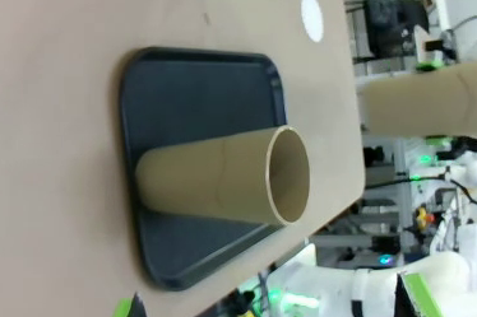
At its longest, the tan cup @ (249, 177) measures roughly 0.17m.
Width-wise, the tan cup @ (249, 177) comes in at 0.07m.
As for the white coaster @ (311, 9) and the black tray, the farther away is the white coaster.
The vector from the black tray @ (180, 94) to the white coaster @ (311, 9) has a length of 0.46m.
